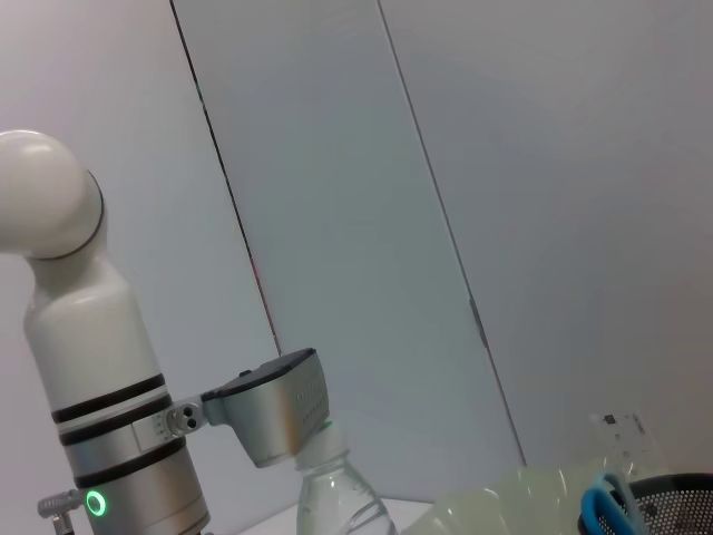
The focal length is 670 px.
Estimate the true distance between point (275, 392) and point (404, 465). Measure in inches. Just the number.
19.0
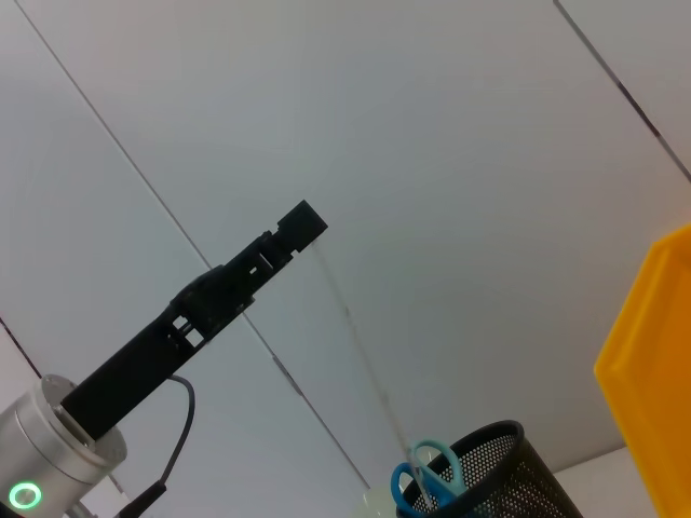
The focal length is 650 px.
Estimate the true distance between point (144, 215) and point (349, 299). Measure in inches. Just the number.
9.6
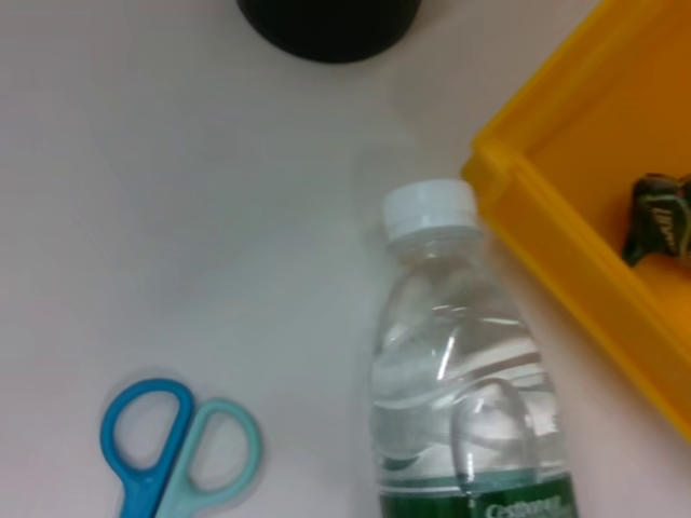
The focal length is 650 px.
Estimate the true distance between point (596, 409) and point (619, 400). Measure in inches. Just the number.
0.4
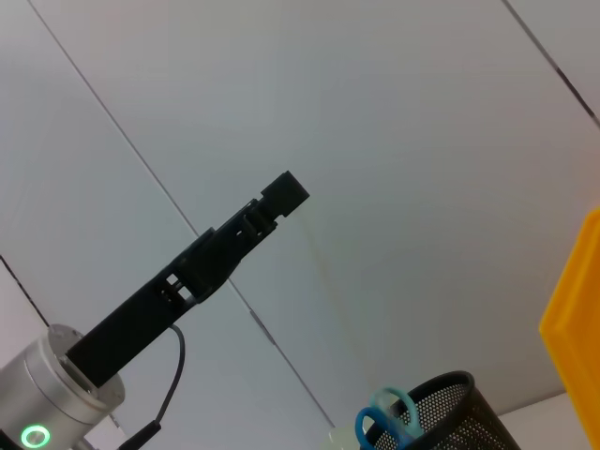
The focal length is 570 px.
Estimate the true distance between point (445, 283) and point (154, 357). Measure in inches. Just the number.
17.5
